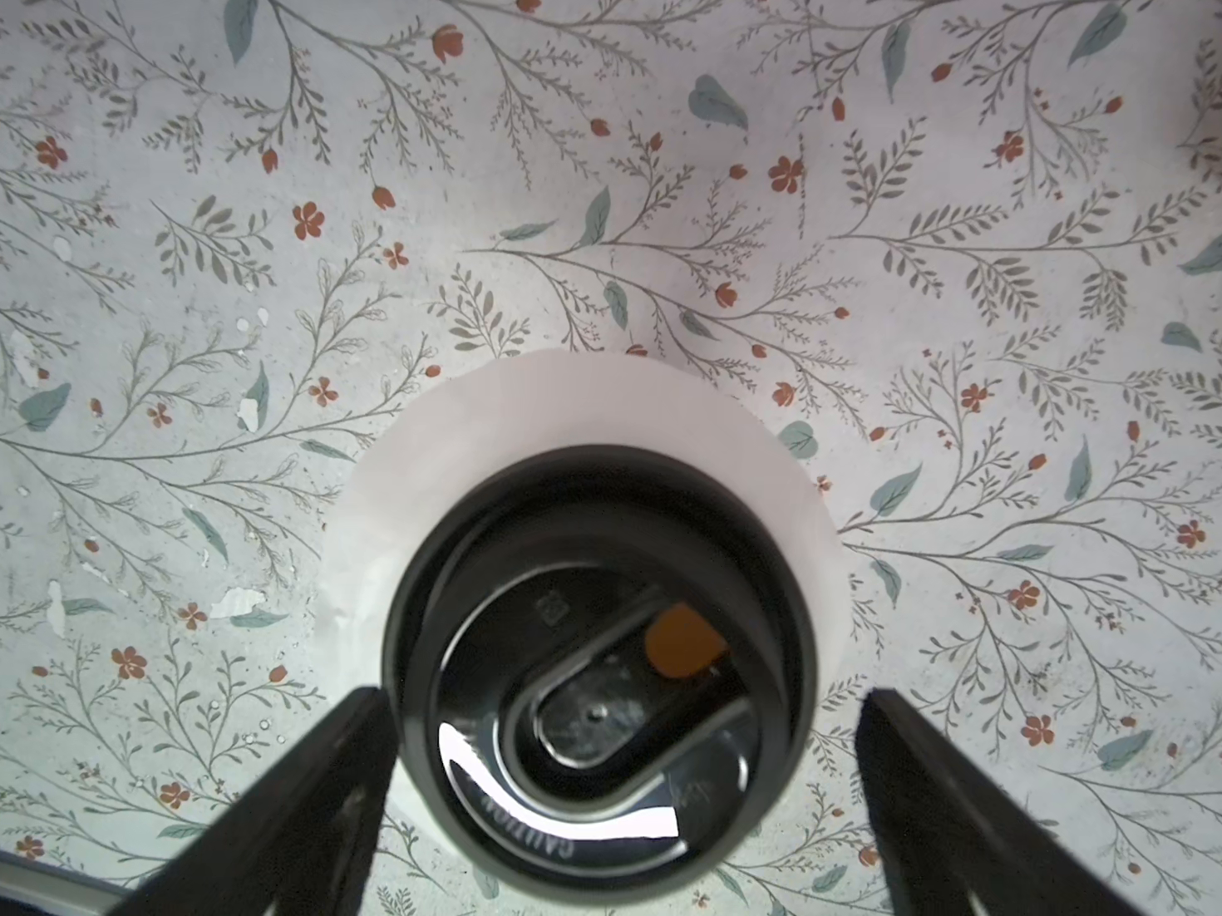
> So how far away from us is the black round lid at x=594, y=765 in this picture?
About 108 mm.
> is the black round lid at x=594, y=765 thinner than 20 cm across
yes
